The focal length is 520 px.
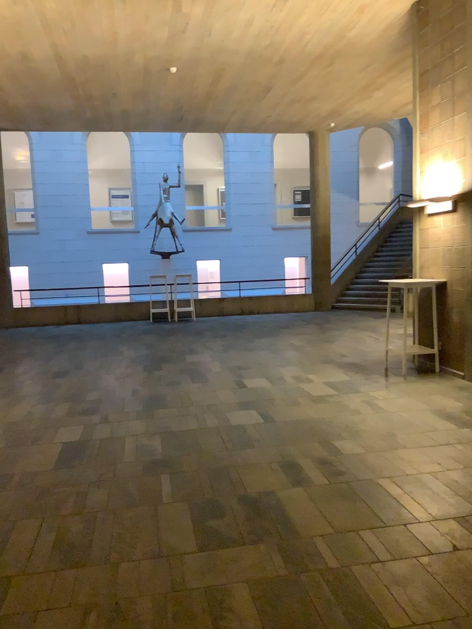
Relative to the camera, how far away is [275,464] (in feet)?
12.6

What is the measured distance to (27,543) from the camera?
9.37 ft

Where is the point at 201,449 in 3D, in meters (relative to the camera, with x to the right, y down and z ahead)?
(-0.27, 1.13, 4.17)

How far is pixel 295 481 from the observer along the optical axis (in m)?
3.53

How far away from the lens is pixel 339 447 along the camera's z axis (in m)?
4.12

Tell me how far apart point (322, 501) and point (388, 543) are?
55 cm

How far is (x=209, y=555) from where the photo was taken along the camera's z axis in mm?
2691

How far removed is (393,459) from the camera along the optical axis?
3.84m

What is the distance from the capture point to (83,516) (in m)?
3.14

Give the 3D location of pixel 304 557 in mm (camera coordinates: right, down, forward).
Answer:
(353, 1265, 2645)

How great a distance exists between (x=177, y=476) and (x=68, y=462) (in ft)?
2.95

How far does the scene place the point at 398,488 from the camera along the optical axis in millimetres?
3365

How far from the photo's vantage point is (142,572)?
257cm

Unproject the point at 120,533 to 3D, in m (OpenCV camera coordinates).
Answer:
(-0.64, 1.27, 2.93)
